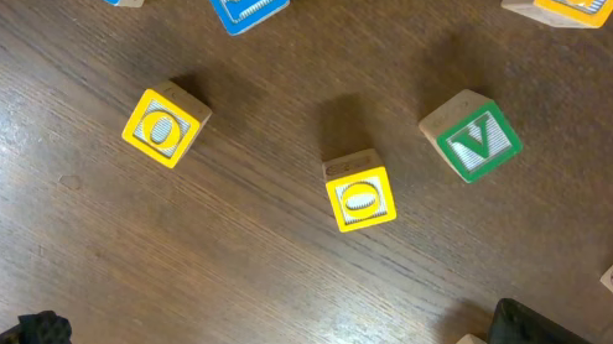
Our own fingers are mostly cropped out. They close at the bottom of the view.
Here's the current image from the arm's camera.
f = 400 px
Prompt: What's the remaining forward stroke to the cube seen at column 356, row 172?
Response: About 11.4cm

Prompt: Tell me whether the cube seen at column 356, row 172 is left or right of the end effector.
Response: Right

